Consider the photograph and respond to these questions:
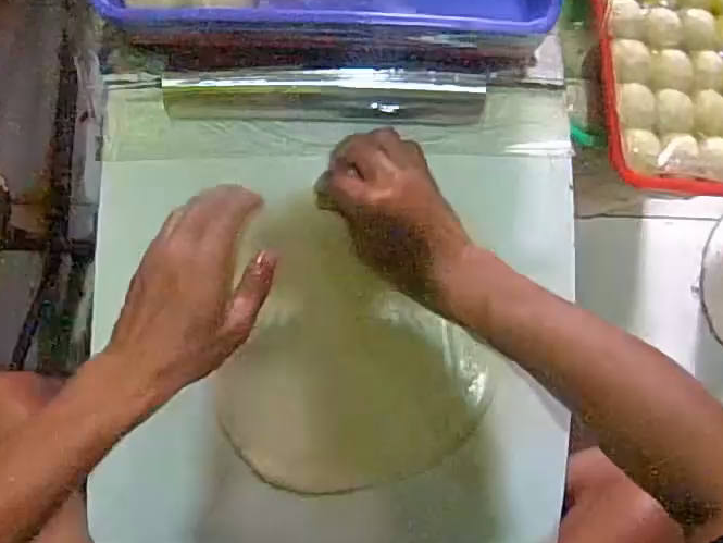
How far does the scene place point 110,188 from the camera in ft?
1.683

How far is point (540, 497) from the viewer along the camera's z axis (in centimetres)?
51.2

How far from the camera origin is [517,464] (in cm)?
51.5

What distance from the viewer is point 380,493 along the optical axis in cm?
50.4

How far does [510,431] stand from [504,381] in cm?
4.0

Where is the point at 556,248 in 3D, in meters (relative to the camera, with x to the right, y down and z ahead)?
(0.162, -0.017, 0.539)

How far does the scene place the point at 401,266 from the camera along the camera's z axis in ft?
1.519

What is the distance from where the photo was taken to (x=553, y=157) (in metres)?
0.539

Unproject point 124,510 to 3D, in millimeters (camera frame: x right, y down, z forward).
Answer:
(-180, 192, 482)

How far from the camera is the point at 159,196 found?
1.691 ft

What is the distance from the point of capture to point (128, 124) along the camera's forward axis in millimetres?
515

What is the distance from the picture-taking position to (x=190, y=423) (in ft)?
1.680

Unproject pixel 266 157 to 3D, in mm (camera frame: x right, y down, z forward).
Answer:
(-76, -91, 530)
